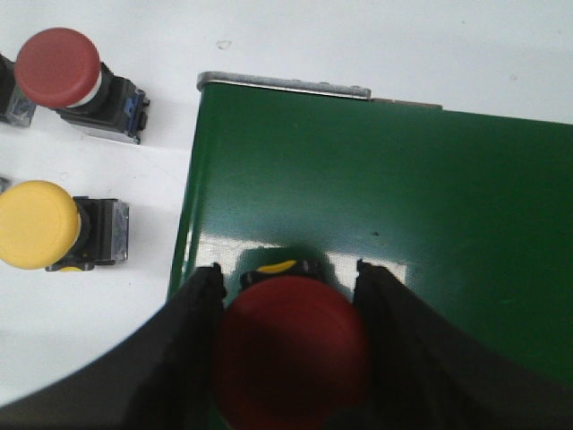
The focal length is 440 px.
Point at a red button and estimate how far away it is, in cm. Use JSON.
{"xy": [56, 72], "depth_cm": 19.9}
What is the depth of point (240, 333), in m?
0.102
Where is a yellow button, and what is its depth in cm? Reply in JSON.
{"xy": [40, 221], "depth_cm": 18.8}
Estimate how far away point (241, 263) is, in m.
0.192
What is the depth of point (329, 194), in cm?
19.7
